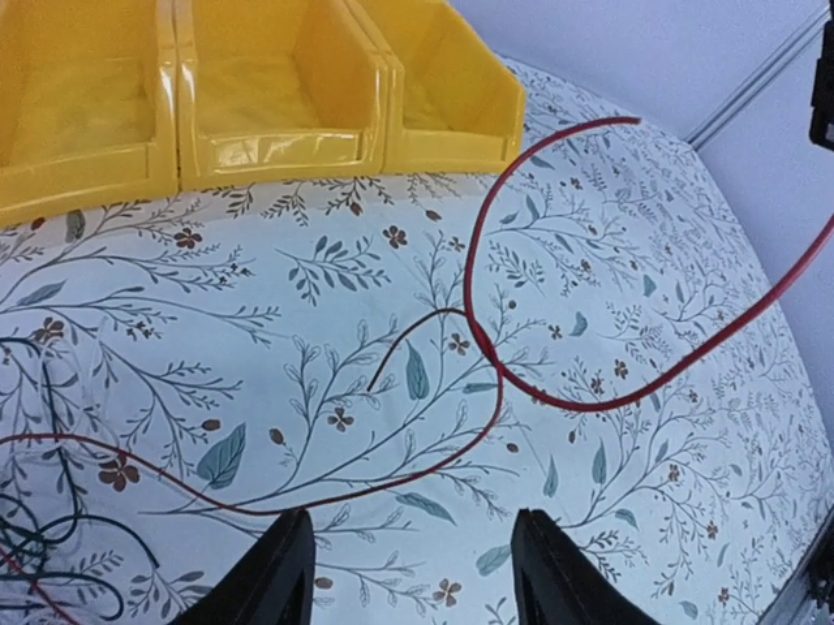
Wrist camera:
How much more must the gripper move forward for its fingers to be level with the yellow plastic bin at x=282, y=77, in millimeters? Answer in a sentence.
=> Along the gripper's pointing direction, the yellow plastic bin at x=282, y=77 lies ahead of the fingertips by 293 millimeters.
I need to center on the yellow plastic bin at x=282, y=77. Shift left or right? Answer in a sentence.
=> The lateral correction needed for the yellow plastic bin at x=282, y=77 is to the left.
